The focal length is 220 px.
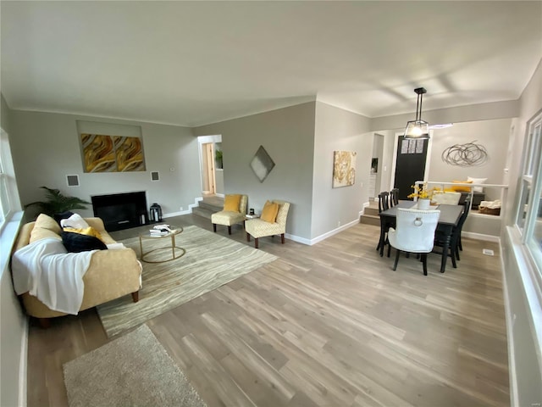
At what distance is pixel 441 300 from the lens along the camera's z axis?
2557 mm

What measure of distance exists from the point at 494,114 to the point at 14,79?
7121 mm

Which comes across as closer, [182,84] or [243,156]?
[182,84]

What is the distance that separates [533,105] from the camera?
264cm

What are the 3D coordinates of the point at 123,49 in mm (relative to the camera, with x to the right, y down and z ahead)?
(-1381, -1436, 2072)

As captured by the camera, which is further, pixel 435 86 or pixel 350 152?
pixel 350 152

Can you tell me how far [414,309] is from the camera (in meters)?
2.42

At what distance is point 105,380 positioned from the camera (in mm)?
1656

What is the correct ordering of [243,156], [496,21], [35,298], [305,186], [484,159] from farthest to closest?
[484,159]
[243,156]
[305,186]
[35,298]
[496,21]

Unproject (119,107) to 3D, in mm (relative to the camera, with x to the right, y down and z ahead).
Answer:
(-2931, -1864, 4301)

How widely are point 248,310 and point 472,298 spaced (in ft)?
8.57

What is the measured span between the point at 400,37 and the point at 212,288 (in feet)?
10.7

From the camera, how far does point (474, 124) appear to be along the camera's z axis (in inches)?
248

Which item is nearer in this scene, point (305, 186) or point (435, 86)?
point (435, 86)

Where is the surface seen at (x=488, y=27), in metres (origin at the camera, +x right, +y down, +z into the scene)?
(1.71, -1.38, 1.75)

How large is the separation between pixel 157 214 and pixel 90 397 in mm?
4955

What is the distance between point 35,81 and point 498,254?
7.33m

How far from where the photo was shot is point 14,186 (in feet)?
11.8

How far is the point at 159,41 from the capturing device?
193cm

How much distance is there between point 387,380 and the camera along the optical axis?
1.64m

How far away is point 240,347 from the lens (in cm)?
196

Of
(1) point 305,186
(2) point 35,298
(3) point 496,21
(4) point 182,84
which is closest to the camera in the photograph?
(3) point 496,21

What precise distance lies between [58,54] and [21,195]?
12.1 ft
